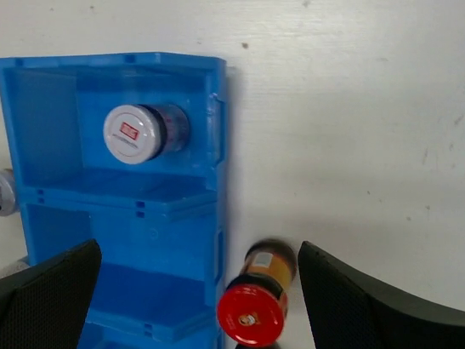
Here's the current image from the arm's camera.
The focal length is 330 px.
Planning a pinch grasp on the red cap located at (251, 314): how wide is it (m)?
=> 0.064m.
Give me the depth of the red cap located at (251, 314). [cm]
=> 31.5cm.
